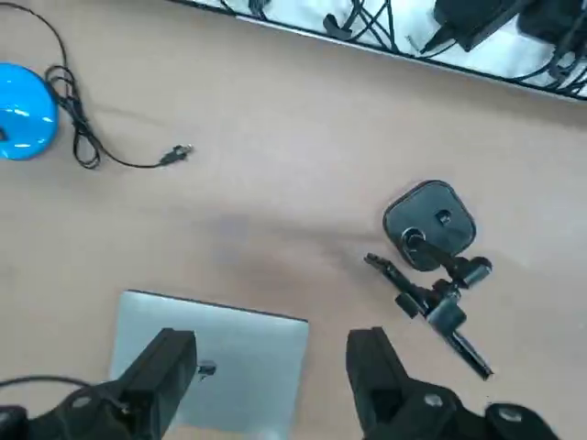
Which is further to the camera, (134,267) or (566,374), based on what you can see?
(566,374)

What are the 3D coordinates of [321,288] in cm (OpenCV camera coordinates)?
(4.1, 10.5, 57.7)

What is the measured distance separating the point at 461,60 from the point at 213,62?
385 mm

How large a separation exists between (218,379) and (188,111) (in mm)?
432

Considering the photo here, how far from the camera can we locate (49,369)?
0.58 m

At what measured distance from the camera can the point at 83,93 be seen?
0.53 meters

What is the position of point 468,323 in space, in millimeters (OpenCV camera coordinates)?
(288, 167, 591)

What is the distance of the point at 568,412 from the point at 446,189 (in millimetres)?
457

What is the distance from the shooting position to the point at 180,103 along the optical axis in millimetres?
538

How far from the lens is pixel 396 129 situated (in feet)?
1.81

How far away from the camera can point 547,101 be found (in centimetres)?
55.4

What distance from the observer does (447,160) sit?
22.04 inches

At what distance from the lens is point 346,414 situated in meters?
0.60

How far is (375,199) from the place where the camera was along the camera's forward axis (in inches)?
22.19

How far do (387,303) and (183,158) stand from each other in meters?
0.40

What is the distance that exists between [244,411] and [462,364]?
0.38 meters

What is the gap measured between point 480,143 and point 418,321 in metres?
0.30

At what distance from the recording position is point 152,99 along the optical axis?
53.7 centimetres

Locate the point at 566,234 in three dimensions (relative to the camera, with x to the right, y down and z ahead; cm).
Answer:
(44.5, 1.7, 57.9)

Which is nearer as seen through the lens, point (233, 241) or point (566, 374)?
point (233, 241)

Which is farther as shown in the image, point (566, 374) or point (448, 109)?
point (566, 374)
